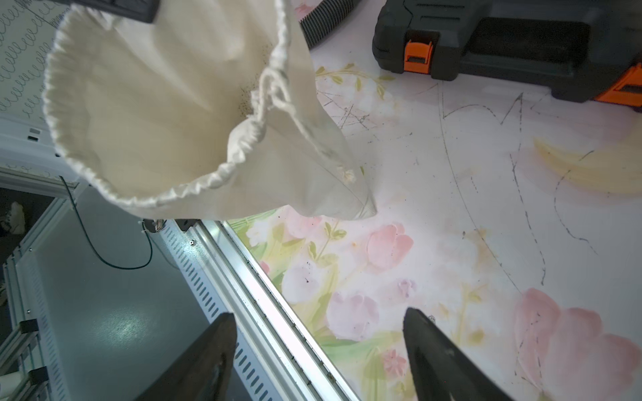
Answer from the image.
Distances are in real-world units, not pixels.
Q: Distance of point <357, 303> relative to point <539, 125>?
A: The distance of point <539, 125> from point <357, 303> is about 33.2 centimeters.
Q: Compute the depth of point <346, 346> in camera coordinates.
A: From the viewpoint of this photo, point <346, 346> is 31.5 centimeters away.
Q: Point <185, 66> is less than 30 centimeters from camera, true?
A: Yep
